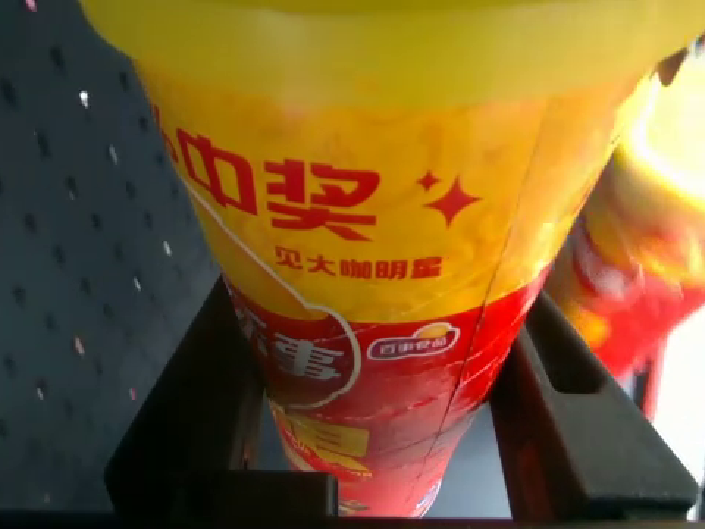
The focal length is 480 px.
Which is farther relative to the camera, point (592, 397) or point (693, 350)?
point (693, 350)

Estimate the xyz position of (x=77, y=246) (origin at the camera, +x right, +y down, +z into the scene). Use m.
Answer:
(-0.137, -0.009, 0.231)

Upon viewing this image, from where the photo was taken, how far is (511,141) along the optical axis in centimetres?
4.5

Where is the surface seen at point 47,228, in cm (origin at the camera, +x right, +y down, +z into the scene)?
(-14.0, -1.6, 21.3)

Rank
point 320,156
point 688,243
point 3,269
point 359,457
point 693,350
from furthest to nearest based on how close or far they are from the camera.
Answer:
point 693,350, point 3,269, point 688,243, point 359,457, point 320,156

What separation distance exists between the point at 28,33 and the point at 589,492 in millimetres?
225

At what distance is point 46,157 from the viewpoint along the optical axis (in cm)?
20.0

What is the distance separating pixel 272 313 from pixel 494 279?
1.19 inches

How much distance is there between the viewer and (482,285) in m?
0.062

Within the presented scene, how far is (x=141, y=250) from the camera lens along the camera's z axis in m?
0.276

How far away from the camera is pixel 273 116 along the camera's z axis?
4.3cm

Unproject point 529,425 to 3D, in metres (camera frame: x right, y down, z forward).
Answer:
(0.030, 0.028, 0.083)

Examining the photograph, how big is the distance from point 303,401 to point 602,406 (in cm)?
4.9

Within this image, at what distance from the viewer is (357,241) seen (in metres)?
0.053

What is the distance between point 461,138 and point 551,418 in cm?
5.2

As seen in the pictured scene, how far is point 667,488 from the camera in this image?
0.218 feet

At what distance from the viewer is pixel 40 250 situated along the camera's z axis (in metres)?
0.213

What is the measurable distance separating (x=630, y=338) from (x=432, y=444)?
14.7cm

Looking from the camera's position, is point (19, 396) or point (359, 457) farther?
point (19, 396)

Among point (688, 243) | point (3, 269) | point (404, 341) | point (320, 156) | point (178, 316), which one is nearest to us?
point (320, 156)

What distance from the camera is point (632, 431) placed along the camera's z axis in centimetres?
7.5
